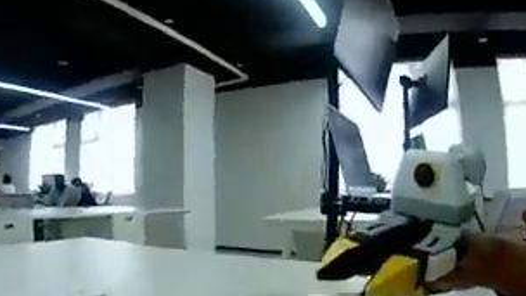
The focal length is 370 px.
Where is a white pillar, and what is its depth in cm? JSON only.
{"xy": [175, 154], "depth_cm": 449.7}
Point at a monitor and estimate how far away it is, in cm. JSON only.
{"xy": [367, 33], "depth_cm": 92.0}
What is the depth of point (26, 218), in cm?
219.0
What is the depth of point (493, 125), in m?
4.005
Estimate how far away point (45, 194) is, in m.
4.986
